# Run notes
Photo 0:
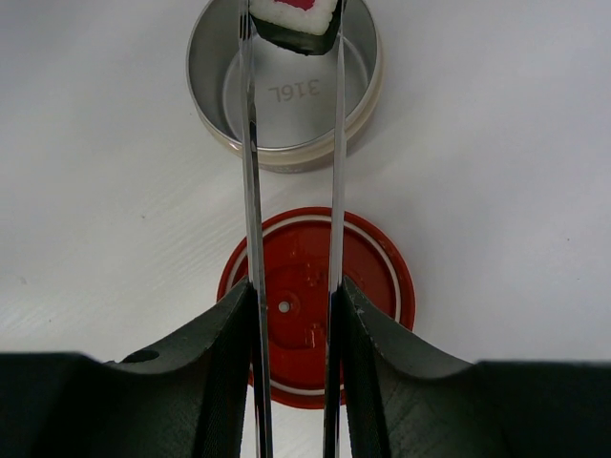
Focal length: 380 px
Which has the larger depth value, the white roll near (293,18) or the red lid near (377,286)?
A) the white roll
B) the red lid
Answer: B
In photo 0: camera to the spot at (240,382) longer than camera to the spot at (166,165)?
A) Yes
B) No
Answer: B
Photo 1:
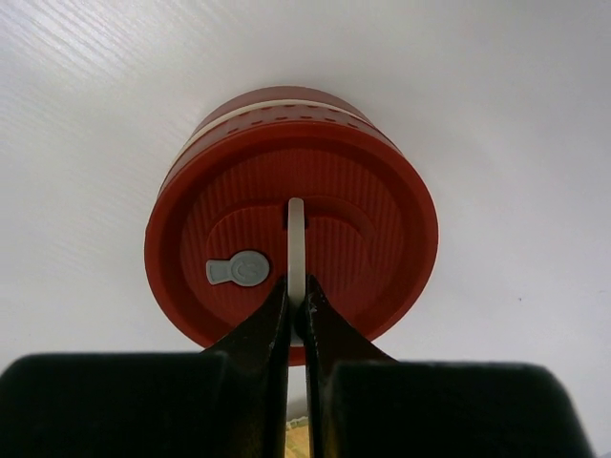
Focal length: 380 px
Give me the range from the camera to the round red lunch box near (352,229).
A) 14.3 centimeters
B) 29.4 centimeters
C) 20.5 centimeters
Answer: A
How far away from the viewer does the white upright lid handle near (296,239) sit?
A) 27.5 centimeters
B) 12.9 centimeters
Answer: B
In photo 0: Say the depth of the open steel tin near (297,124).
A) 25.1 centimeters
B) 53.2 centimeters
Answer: A
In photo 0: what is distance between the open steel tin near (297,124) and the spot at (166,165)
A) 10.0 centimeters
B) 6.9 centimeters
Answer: A
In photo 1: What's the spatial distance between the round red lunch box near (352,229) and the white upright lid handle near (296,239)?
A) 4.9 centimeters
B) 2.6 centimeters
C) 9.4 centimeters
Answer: B
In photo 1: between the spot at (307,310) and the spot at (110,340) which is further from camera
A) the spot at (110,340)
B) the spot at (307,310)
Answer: A
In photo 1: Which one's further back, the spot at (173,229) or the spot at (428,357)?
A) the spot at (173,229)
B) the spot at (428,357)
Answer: B
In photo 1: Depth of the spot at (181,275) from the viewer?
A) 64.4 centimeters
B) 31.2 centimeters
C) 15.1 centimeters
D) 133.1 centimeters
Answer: C
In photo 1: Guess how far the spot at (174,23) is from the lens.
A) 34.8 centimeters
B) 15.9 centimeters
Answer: B
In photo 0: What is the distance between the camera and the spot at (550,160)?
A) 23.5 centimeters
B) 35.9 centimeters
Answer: A
